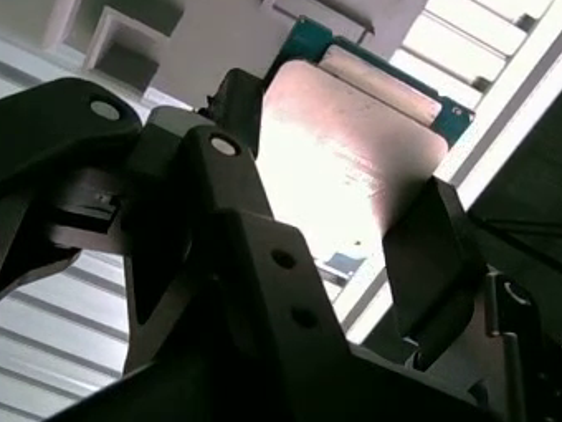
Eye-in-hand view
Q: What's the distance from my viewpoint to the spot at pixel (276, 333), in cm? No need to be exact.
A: 8
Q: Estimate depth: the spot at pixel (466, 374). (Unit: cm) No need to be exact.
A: 11
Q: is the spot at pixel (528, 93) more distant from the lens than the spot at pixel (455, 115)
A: Yes.
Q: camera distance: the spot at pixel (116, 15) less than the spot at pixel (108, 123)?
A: No.
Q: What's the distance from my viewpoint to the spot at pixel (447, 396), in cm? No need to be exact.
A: 9
